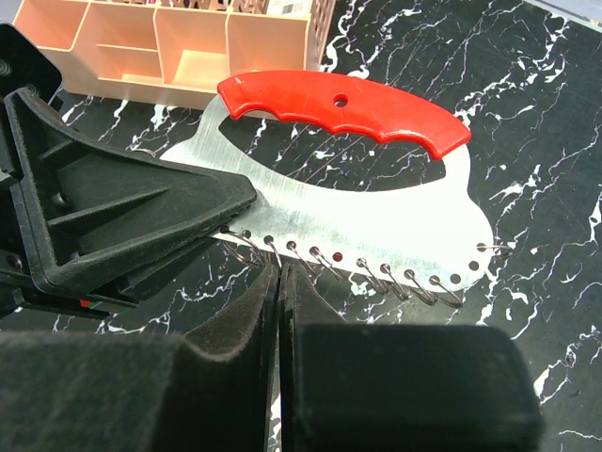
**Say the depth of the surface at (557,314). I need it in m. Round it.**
I'd estimate 0.34 m.

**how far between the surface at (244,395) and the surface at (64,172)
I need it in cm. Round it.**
Estimated: 15 cm.

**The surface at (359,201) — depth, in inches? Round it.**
That's 6 in.

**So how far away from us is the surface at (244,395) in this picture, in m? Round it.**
The depth is 0.06 m.

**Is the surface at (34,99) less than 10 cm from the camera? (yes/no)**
no

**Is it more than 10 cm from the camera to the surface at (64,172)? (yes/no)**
yes

